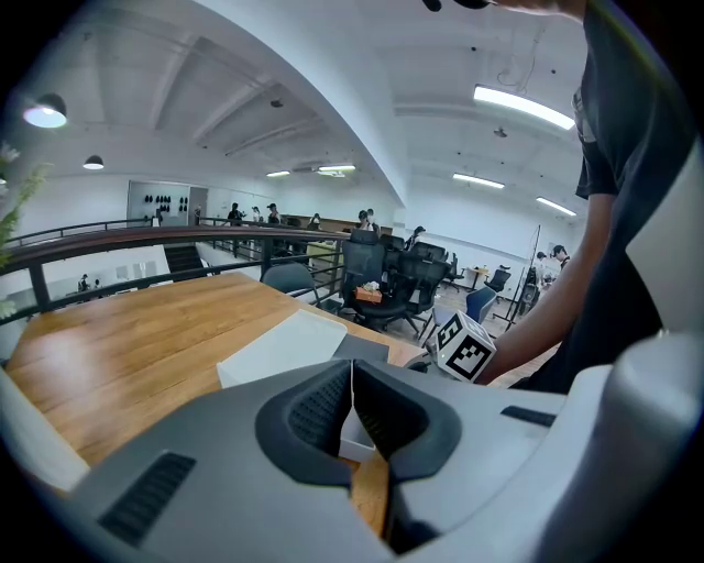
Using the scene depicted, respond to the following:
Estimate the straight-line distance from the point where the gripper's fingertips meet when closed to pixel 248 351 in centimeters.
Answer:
25.6

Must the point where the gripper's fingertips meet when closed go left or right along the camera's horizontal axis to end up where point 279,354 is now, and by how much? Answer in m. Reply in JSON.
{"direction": "left", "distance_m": 0.142}

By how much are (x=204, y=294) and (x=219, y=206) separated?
7.146 meters

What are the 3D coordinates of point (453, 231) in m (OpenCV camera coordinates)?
(3.240, -1.631, 4.819)

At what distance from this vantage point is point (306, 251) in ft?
10.490

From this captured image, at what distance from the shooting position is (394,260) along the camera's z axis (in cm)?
229.6

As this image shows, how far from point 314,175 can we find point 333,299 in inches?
230.15

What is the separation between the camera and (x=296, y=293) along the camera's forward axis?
1.580 metres

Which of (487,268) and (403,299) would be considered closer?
(403,299)

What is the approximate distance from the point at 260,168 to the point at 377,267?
706.1 centimetres

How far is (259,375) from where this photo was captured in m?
0.217

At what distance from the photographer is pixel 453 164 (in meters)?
3.681

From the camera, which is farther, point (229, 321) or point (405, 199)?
point (405, 199)

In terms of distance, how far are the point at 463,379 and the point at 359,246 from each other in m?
1.729

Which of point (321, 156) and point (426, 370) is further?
point (321, 156)

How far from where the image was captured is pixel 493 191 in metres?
4.018

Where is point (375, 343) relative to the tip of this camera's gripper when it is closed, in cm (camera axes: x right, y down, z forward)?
(4.5, 9.8, 27.7)

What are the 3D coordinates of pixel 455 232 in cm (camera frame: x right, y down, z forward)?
(330.8, -159.4, 479.9)

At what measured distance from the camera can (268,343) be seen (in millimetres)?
291

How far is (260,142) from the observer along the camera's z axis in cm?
389.3

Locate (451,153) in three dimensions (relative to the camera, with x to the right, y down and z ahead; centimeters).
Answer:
(248.7, -327.7, 325.9)

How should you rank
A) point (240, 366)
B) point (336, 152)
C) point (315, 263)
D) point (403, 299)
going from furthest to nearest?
point (336, 152)
point (315, 263)
point (403, 299)
point (240, 366)

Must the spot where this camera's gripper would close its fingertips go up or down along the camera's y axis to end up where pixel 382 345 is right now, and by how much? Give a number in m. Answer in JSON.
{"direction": "down", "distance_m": 0.103}

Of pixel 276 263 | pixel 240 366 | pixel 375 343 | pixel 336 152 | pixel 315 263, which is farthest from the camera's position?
pixel 336 152

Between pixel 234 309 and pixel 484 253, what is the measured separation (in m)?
6.281

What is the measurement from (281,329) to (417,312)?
183.7 cm

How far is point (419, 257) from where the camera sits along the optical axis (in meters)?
1.606
